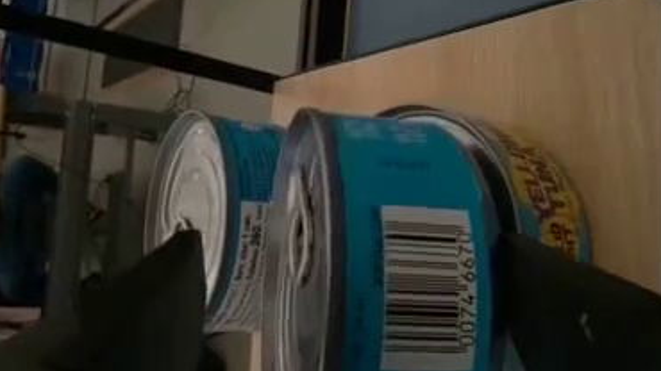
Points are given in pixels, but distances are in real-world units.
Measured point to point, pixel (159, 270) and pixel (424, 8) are 231mm apart.
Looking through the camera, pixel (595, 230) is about 155mm away.
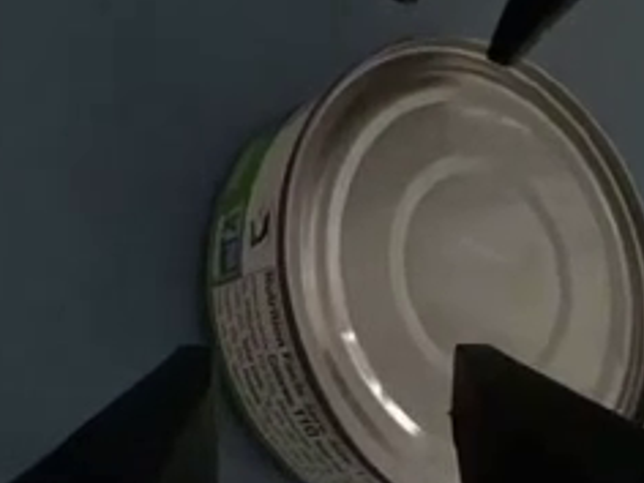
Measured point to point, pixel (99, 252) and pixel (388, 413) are 56mm apart.
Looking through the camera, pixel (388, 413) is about 136mm away.
